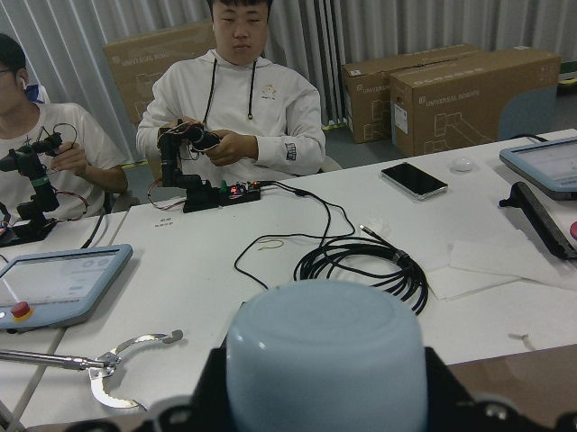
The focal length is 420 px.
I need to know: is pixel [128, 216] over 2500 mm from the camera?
no
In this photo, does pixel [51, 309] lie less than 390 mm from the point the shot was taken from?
no
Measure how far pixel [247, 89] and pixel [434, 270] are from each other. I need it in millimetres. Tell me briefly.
From pixel [247, 89] to pixel [434, 270] it is 873 mm.
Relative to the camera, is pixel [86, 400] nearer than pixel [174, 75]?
yes
